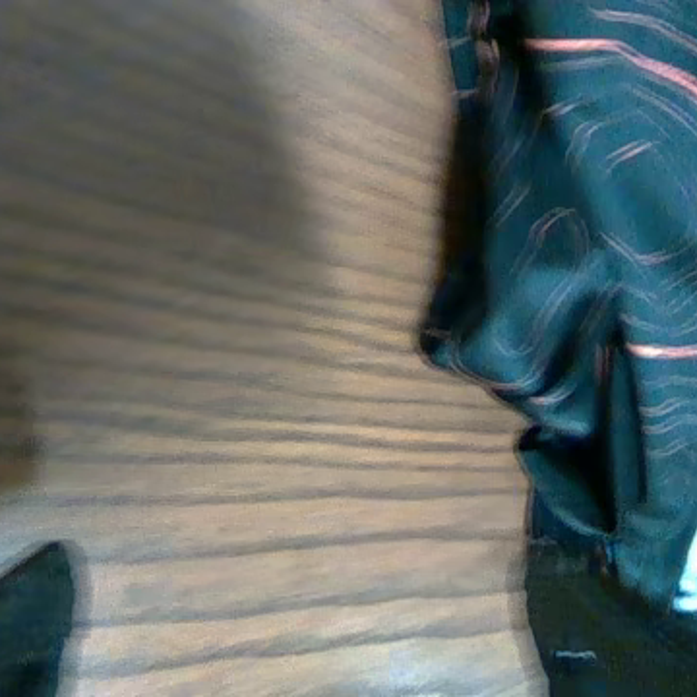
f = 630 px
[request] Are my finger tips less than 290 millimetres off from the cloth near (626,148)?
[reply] Yes.
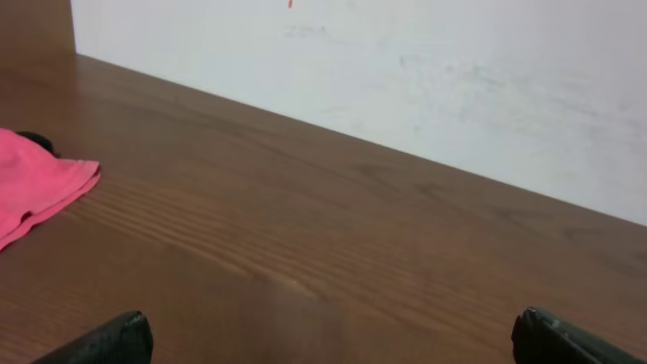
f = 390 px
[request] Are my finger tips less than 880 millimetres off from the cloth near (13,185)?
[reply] Yes.
